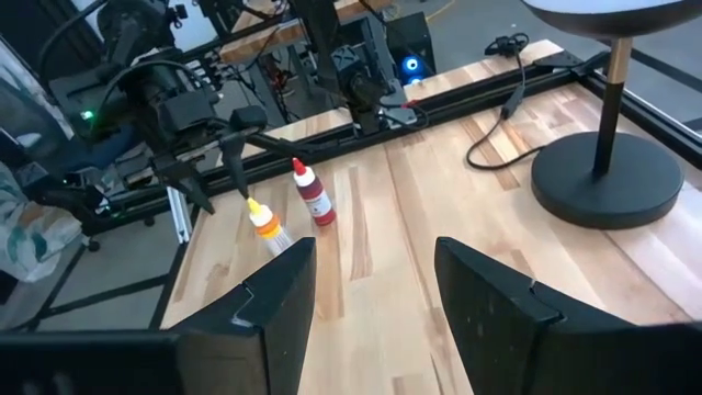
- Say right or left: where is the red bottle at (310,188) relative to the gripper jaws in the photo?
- left
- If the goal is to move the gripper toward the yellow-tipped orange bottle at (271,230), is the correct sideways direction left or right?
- left
